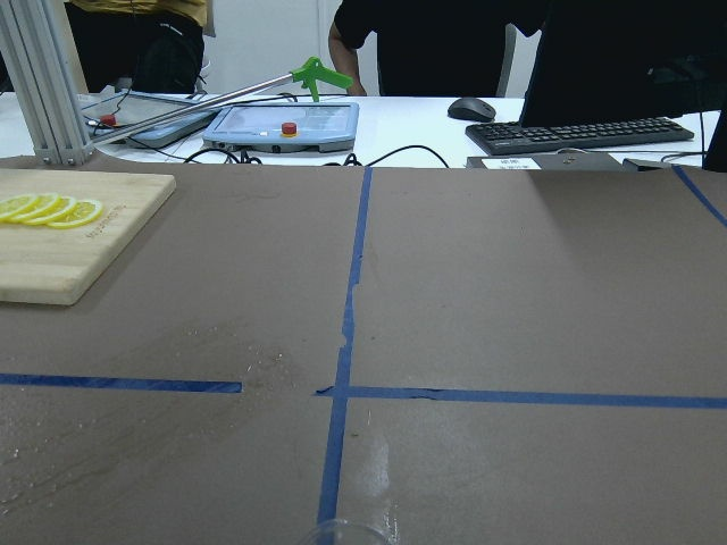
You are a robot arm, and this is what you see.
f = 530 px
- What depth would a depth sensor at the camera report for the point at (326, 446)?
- 333 millimeters
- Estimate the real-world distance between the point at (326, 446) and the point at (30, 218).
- 404 millimeters
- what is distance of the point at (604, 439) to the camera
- 338 millimeters
